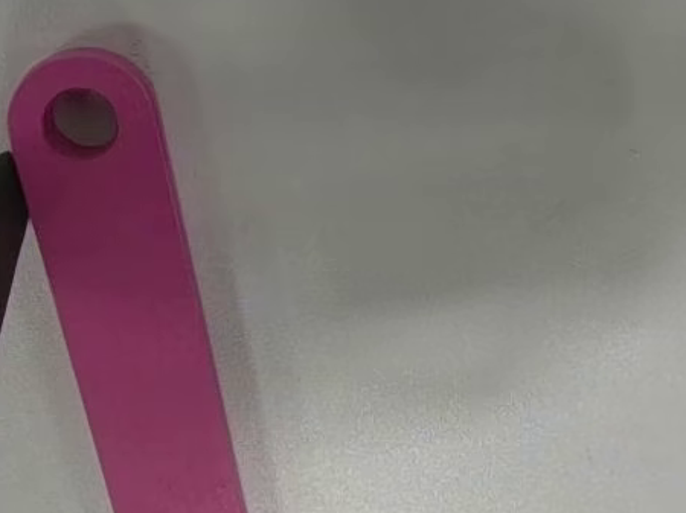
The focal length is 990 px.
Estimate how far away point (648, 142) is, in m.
0.139
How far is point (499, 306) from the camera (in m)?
0.144
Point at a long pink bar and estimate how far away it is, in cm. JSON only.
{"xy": [101, 198], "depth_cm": 12.4}
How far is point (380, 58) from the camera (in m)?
0.129
